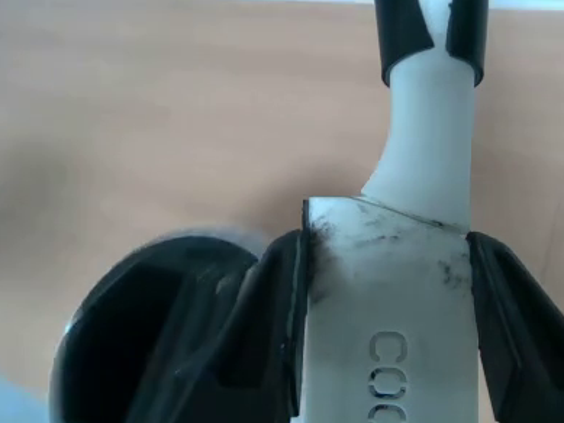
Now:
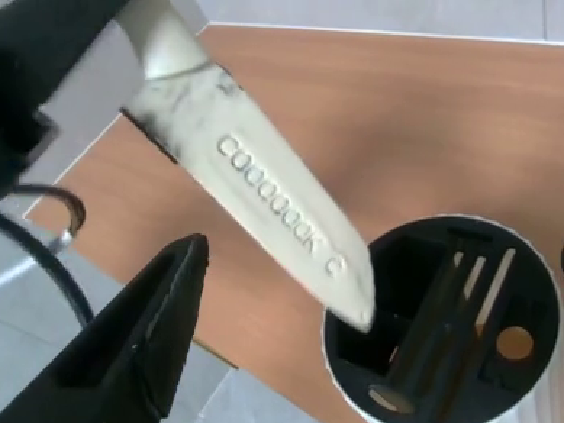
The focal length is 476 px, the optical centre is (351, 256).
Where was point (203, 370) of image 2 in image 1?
hidden
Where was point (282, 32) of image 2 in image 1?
out of view
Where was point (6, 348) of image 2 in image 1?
out of view
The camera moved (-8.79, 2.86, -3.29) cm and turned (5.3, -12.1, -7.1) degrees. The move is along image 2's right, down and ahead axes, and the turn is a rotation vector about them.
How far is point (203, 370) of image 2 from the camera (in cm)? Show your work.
In image 1: hidden, so can't triangulate
Estimated depth: about 147.1 cm
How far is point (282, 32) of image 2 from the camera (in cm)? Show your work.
In image 1: out of view, so can't triangulate
Estimated depth: about 102.4 cm
